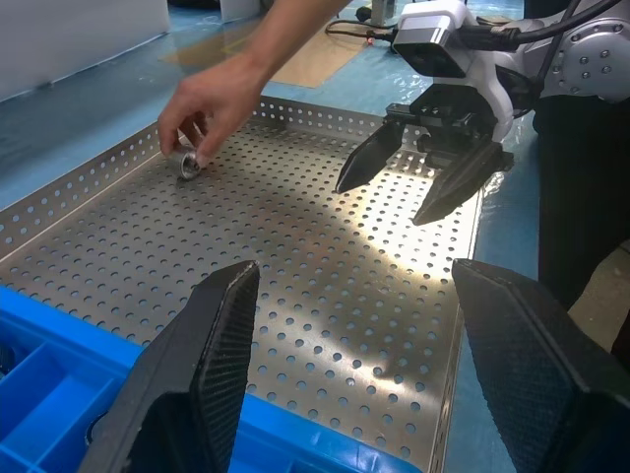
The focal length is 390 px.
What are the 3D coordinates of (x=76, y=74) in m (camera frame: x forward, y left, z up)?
(0.706, 0.443, 0.306)

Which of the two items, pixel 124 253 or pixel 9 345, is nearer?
pixel 9 345

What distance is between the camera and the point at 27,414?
0.23 meters

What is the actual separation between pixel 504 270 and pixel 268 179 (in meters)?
0.38

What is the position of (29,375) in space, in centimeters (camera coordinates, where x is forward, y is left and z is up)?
(22.6, 17.0, -8.1)

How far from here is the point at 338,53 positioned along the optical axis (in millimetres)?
811

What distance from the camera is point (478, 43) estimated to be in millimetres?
235

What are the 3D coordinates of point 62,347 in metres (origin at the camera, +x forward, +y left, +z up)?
(0.226, 0.150, -0.064)

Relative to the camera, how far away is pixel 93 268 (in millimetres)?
336

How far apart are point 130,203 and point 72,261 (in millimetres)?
91

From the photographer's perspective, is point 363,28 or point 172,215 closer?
point 172,215

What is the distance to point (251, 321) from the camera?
97mm

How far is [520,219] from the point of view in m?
0.40

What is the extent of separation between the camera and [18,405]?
22.2 cm

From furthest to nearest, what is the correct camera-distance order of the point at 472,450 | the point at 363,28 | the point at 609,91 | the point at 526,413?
the point at 363,28
the point at 609,91
the point at 472,450
the point at 526,413

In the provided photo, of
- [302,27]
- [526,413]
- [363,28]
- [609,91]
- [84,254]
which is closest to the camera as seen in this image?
[526,413]

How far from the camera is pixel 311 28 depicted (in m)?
0.43

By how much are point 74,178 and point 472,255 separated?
39.9 cm

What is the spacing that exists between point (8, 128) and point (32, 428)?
49.4 centimetres

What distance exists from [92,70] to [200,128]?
43.5cm

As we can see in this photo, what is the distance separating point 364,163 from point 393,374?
6.24 inches

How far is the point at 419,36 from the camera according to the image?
23.4cm
